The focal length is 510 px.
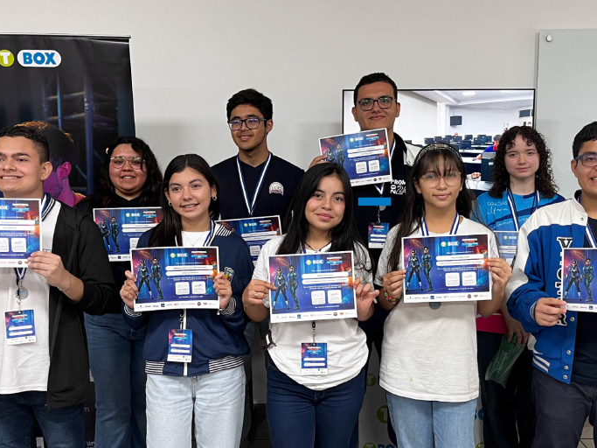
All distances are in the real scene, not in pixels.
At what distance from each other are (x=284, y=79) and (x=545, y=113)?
215cm

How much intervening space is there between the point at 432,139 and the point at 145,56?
7.95 feet

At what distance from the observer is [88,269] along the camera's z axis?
2362mm

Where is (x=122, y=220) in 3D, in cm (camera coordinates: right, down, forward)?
(-99, -2, 294)

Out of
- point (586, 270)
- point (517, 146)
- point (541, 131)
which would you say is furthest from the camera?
point (541, 131)

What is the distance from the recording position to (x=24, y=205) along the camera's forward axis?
220cm

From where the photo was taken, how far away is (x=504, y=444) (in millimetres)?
2942

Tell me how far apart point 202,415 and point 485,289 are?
139 centimetres

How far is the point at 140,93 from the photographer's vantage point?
428cm

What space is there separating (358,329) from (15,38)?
10.3 ft

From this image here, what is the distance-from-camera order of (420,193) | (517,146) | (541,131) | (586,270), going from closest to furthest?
(586,270) < (420,193) < (517,146) < (541,131)

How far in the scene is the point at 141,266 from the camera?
7.55ft

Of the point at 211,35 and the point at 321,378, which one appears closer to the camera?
the point at 321,378

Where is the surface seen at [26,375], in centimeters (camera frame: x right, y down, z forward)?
(-118, 66, 229)

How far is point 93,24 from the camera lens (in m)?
4.21

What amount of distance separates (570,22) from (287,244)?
128 inches

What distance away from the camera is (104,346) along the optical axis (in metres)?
2.97

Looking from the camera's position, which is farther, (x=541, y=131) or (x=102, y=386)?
(x=541, y=131)

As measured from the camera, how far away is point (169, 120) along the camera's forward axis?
428 centimetres

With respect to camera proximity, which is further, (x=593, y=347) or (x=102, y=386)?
(x=102, y=386)

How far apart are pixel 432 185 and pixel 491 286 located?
0.52 m

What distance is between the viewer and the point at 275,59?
163 inches

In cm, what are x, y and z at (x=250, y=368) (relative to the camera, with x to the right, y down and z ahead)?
(-33, 100, 354)
